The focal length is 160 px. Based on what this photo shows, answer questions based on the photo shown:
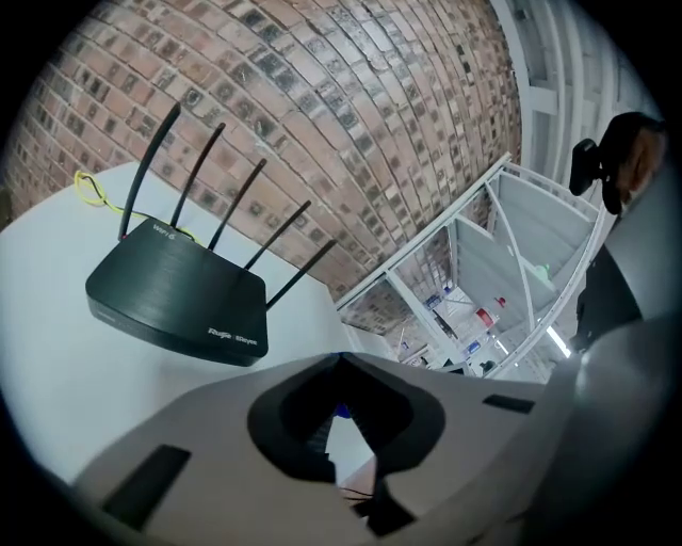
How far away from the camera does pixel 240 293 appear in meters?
0.246

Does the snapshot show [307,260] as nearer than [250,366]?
No

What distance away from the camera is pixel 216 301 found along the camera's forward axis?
0.199 m

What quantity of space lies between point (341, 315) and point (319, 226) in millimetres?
595

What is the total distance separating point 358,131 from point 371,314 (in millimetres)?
1015

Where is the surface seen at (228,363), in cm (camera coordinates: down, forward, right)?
(13.4, 18.4, -15.9)

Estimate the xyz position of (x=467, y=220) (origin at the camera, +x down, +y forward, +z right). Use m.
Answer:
(-0.229, 0.616, 0.594)

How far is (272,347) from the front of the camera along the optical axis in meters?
0.279

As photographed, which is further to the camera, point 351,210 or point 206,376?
point 351,210

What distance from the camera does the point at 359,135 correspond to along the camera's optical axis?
0.387m

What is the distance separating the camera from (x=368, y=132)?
0.386 meters

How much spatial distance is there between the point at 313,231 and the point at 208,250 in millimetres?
347

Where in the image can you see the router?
(176,293)

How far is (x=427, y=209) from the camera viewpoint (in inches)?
25.91

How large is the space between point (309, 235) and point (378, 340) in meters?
1.121

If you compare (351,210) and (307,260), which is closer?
(351,210)

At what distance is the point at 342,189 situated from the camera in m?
0.480

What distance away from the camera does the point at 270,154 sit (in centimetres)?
34.6
